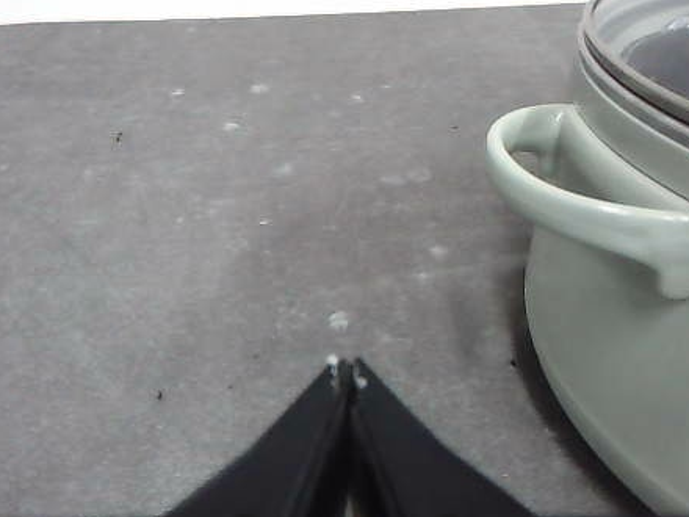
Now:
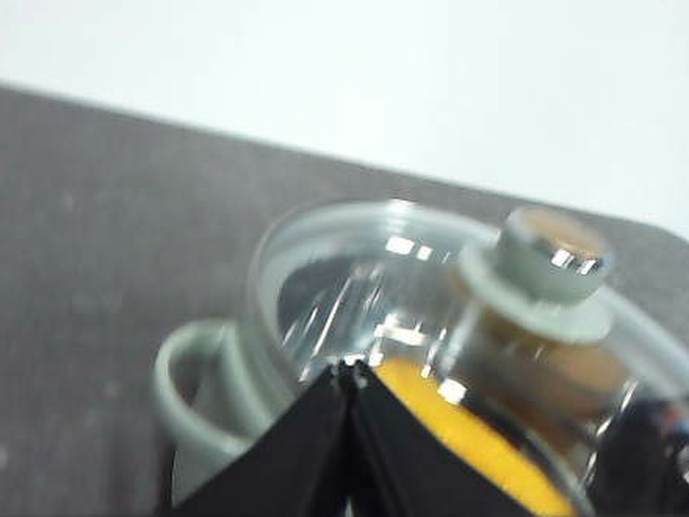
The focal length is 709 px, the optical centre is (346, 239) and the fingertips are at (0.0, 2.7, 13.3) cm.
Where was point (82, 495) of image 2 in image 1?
[429, 347]
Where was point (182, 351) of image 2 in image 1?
[517, 134]
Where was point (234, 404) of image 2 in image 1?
[599, 177]
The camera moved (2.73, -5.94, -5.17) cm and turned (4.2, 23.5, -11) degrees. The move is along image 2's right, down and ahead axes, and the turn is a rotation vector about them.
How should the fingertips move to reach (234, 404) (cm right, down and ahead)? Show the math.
Match in image 1: (599, 177)
Lens distortion: small
Without the rotation = (599, 177) rotated by (-4.2, -23.5, 11) degrees = (301, 251)
Disparity in y = 251 - 404 = -153 px
Pixels from centre = 251 - 239 = 12 px
Depth = (focal length * move down - pixels from centre * move ahead) / disparity = (709 * (-5.94) - 12 * (-5.17)) / (-153) = (-4211.46 - (-62.04)) / (-153) = -4149.42 / (-153) = 27.1 cm
Right of the camera = (x - centre x) * depth / focal length = (234 - 346) * 27.1 / 709 = -4.3 cm
Down from the camera = (y - centre y) * depth / focal length = (404 - 239) * 27.1 / 709 = 6.3 cm
From the fingertips = (right, down, depth) - fingertips = (-4.3, 6.3, 27.1) - (0.0, 2.7, 13.3) = (-4.3, 3.6, 13.8) cm
Between the fingers? no
